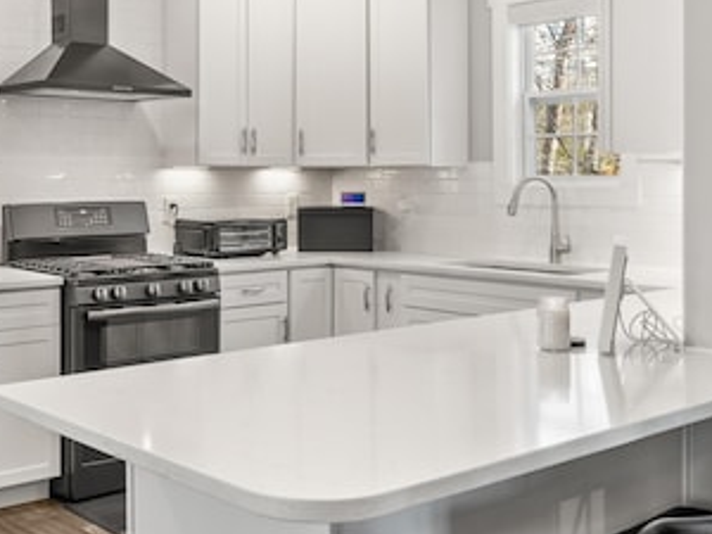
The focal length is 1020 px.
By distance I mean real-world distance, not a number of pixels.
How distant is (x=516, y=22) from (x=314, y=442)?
3842mm

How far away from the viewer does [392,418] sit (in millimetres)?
1769

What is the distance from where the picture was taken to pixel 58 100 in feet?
15.3

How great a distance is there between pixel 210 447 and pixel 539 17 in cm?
387

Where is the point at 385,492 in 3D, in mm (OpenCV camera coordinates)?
(35, 292, 1372)

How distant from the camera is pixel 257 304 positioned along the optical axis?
4.78 meters

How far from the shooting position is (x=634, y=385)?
2.13 metres

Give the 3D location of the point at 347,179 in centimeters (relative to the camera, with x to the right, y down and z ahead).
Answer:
(-5, -50, 586)

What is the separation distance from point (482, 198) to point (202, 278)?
1.55 m

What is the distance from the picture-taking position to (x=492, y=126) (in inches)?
203

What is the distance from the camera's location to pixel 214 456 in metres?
1.49

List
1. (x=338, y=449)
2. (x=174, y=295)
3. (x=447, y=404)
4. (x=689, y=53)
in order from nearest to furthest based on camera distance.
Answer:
(x=338, y=449) < (x=447, y=404) < (x=689, y=53) < (x=174, y=295)

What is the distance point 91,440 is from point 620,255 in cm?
131

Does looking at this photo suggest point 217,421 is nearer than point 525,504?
Yes

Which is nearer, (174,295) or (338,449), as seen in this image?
(338,449)

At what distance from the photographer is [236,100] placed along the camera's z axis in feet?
16.6

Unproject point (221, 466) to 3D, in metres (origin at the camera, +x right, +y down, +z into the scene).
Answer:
(-0.19, 0.28, 1.44)

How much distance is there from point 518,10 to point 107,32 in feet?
6.53

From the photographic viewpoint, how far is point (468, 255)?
5288 millimetres

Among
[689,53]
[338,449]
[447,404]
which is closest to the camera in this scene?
[338,449]

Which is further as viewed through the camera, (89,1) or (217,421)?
(89,1)

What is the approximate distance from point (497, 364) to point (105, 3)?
3.08 m

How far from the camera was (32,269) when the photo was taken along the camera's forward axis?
4292 mm
